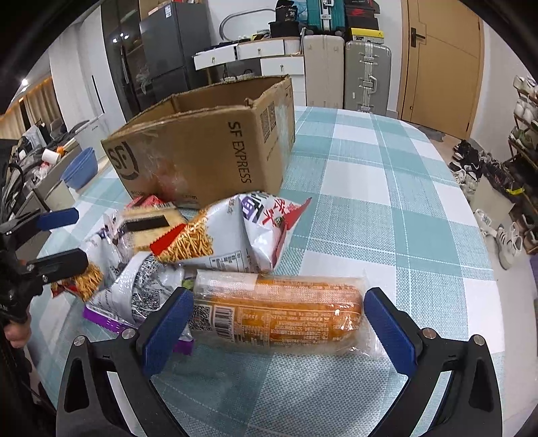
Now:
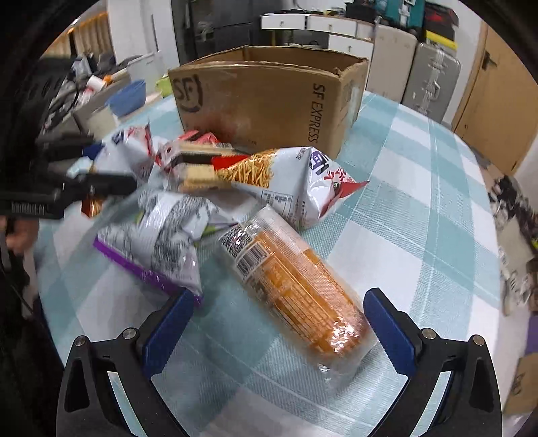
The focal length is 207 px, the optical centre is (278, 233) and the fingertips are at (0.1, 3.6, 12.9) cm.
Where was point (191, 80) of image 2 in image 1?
[122, 148]
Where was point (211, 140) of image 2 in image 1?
[153, 202]
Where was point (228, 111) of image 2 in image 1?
[162, 172]
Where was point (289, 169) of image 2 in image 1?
[226, 226]
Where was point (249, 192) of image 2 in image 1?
[198, 264]
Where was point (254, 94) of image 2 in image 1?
[179, 149]
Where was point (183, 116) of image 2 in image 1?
[126, 183]
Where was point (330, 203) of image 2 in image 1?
[279, 244]
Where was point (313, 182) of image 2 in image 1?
[254, 232]
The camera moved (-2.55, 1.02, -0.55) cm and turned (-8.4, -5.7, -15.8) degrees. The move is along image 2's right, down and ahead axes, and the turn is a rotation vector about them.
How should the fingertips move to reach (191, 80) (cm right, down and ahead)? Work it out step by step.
In image 1: (122, 148)
Lens distortion: too large to triangulate
Depth ≈ 17.6 cm
Right of the camera ≈ -10.1 cm
Down from the camera ≈ -17.8 cm
Offset = (right, down, depth) - fingertips = (-10.1, -17.8, 17.6) - (0.1, 3.6, 12.9) = (-10.2, -21.4, 4.7) cm
Would closing now pinch that exact spot? no
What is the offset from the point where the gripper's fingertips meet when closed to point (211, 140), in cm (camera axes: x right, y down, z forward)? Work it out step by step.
In image 1: (153, 202)
Lens distortion: too large to triangulate
Depth ≈ 21.9 cm
Right of the camera ≈ -8.0 cm
Down from the camera ≈ -11.1 cm
Offset = (right, down, depth) - fingertips = (-8.0, -11.1, 21.9) - (0.1, 3.6, 12.9) = (-8.1, -14.7, 9.0) cm
Would closing now pinch that exact spot? no
